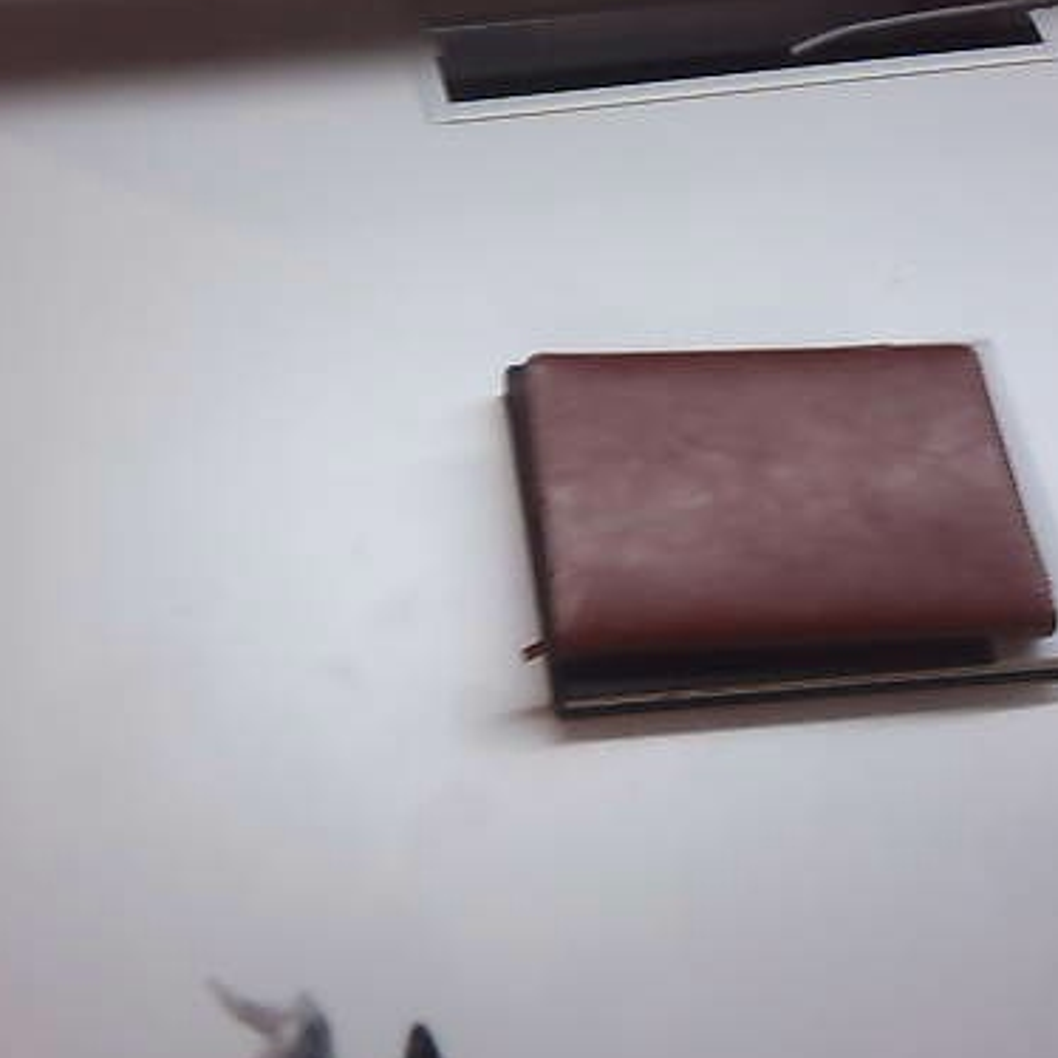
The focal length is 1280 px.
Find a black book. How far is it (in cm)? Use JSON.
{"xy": [818, 683], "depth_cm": 56.1}
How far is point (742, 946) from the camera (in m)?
0.526
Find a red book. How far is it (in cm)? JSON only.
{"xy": [782, 502], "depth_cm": 57.0}
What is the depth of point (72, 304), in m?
0.646
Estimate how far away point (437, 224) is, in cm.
68.8
